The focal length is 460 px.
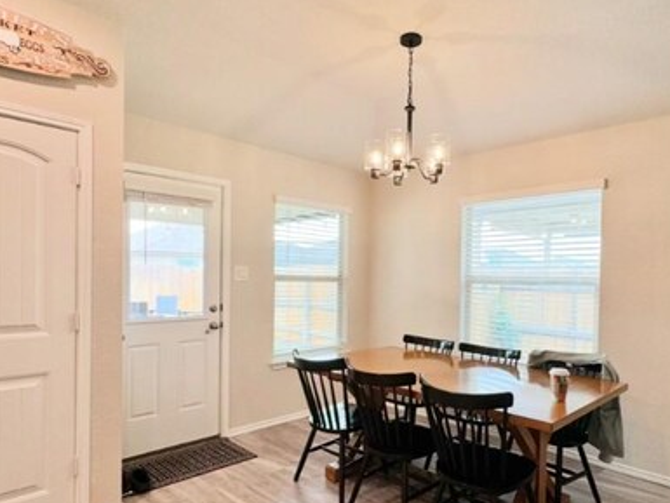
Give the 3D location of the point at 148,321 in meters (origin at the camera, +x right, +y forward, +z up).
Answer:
(-1.38, 3.63, -0.54)

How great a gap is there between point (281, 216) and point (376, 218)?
1155mm

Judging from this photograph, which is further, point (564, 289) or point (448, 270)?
point (448, 270)

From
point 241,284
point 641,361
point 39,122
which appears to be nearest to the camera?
point 39,122

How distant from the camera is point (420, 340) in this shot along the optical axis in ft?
12.2

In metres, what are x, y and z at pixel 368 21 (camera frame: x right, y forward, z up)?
(0.18, 2.42, 1.14)

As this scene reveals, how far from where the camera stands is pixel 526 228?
12.5 ft

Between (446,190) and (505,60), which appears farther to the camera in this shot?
(446,190)

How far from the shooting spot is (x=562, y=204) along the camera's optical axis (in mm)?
3594

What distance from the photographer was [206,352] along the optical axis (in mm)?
3885

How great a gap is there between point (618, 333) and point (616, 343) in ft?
0.26

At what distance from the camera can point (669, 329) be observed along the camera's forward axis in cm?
293

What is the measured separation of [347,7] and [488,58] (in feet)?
2.91

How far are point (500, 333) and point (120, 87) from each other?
3285mm

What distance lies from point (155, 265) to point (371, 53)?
223cm

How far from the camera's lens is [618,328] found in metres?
3.18

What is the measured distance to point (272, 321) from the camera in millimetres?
4289

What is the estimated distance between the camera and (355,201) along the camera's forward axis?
4.99 metres

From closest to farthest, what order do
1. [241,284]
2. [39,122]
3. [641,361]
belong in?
[39,122] < [641,361] < [241,284]

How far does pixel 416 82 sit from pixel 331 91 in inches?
23.1

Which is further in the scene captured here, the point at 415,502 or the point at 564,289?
the point at 564,289

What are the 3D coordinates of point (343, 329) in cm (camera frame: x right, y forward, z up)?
(12, 485, -85)

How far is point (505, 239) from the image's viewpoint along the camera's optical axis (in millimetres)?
3937
